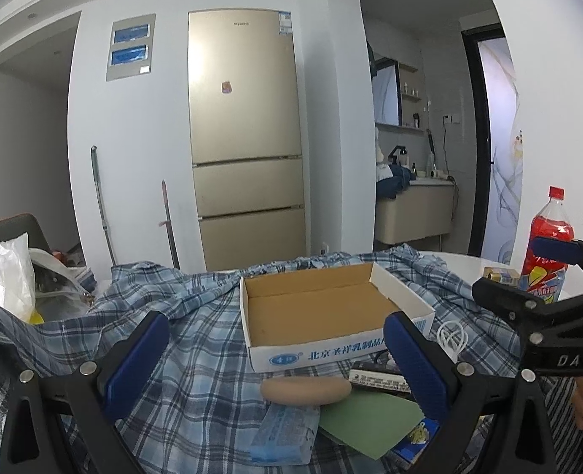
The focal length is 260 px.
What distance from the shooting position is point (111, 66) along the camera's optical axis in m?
1.119

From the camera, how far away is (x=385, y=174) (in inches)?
58.55

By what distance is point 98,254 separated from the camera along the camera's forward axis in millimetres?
1434

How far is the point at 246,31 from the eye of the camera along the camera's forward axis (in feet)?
3.105

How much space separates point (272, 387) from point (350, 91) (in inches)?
58.29

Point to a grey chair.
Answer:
(11,233)

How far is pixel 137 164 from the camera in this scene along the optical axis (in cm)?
139.1

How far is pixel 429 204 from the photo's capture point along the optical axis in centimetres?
161.9

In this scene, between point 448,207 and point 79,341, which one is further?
point 448,207

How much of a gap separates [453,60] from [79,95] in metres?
2.886

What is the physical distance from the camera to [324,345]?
0.848ft

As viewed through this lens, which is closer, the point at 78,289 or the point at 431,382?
the point at 431,382

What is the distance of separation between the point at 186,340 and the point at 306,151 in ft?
5.405

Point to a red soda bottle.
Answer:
[551,228]

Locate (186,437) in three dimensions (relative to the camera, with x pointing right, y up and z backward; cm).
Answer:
(-9.1, -18.1, -16.6)

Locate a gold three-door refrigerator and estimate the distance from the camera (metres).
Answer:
[245,138], 1.107 metres

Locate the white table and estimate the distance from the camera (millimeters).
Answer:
(463, 263), 524 millimeters

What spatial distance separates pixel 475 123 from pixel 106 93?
269.6 centimetres

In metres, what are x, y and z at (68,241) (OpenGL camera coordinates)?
(-2.974, -0.057, -2.506)

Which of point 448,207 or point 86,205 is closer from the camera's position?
point 86,205

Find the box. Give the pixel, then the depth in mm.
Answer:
(336, 350), 265 mm

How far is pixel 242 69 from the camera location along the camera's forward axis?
100.4 centimetres

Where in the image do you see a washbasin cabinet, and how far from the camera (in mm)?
(413, 210), 1586 mm
